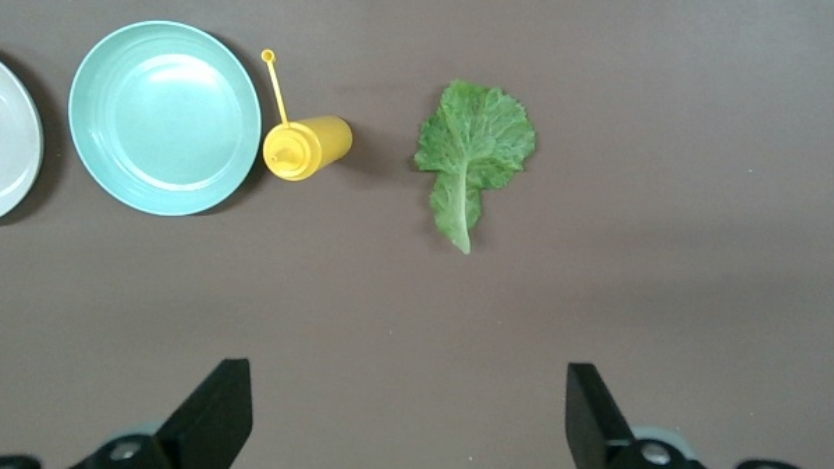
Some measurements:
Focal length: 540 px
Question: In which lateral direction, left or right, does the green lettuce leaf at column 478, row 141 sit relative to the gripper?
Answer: For the green lettuce leaf at column 478, row 141, it's right.

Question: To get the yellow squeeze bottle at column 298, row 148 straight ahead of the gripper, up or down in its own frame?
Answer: Shift up.

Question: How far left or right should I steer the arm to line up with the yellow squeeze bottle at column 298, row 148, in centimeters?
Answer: Approximately 10.4 centimeters to the left.

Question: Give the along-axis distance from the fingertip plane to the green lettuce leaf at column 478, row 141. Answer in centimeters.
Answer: The green lettuce leaf at column 478, row 141: 39.7 centimeters.

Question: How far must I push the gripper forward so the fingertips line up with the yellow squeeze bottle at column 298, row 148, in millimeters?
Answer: Estimated 266 millimeters.

